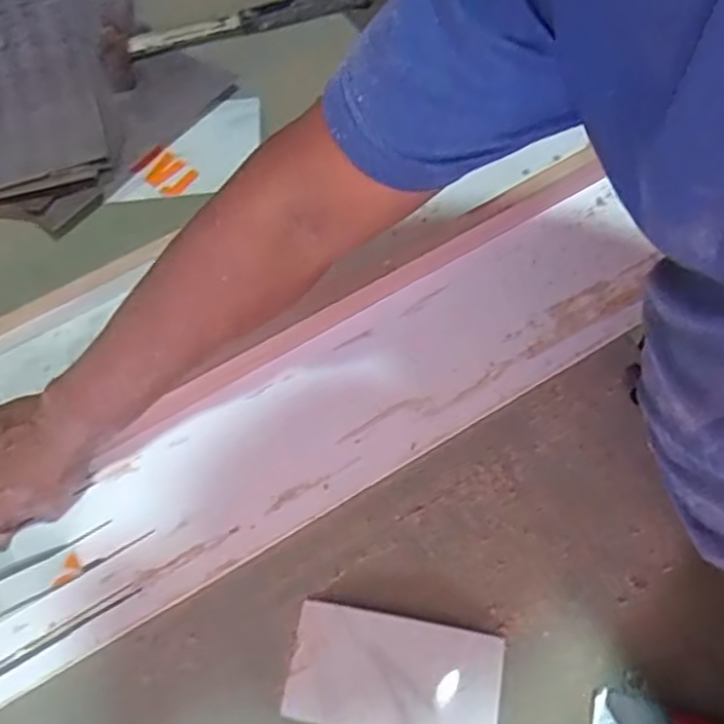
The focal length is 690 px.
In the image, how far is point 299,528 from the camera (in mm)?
556

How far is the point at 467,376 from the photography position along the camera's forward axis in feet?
1.974

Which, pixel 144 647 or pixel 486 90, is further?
pixel 144 647

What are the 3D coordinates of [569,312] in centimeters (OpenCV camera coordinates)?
(18.8, -4.5, 62.7)

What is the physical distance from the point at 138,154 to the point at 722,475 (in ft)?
2.038

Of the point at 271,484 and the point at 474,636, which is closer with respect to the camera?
the point at 474,636

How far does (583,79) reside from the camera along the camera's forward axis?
10.80 inches

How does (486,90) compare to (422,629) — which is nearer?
(486,90)

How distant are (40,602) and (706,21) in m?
0.562

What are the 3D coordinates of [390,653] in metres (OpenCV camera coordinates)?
(0.021, 0.215, 0.515)

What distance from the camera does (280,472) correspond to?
0.575m

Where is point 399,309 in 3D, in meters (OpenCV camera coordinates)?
(0.035, -0.048, 0.635)

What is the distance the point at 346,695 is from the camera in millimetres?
503

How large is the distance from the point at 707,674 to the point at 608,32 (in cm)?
45.2

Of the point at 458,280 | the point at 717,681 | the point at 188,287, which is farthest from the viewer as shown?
the point at 458,280

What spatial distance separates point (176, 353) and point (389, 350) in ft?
0.737

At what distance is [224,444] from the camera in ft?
1.926

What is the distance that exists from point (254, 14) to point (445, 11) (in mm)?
593

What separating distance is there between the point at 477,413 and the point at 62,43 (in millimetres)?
647

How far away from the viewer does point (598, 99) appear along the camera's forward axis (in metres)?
0.276

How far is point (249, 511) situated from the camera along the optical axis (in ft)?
1.845

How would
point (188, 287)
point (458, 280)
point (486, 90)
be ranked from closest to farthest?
point (486, 90) → point (188, 287) → point (458, 280)

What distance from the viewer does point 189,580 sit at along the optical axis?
54.2cm
